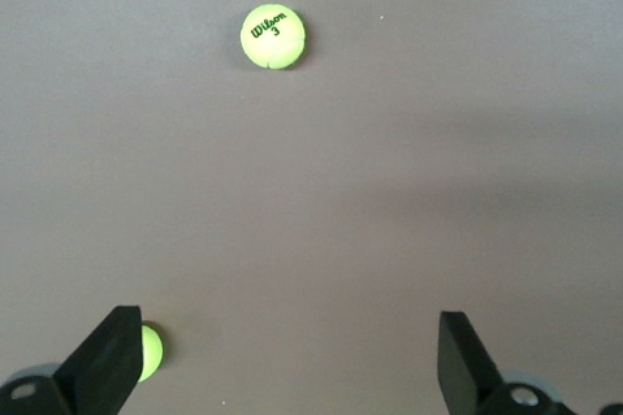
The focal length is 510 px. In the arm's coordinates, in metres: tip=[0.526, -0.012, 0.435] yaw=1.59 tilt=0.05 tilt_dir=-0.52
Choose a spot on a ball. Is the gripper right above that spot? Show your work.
Ball: at (273, 33)
Where the gripper would land: (324, 151)
Gap right in the image ≈ -0.047 m
Gap up in the image ≈ 0.133 m
Image right, in the arm's axes = (cos(yaw), sin(yaw)) = (cos(1.59), sin(1.59)) = (-0.019, 1.000)
Image up, in the arm's axes = (-sin(yaw), cos(yaw)) = (-1.000, -0.019)
Move = gap right · image right + gap up · image up = -0.047 · (-0.019, 1.000) + 0.133 · (-1.000, -0.019) = (-0.132, -0.050) m
Goal = tip + move = (0.526, -0.012) + (-0.132, -0.050) = (0.394, -0.062) m
Distance to move = √((-0.132)² + (-0.050)²) = 0.141 m
Lined up (within 0.02 m)? 0.141 ≥ 0.02, so no
